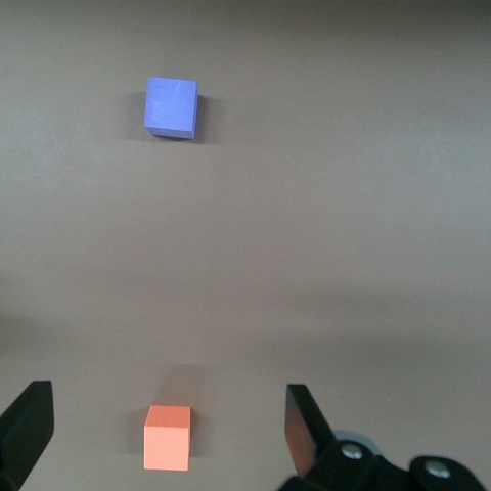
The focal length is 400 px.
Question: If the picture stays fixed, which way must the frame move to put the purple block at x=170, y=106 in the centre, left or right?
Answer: left

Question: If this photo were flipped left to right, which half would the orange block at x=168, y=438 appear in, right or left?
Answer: right

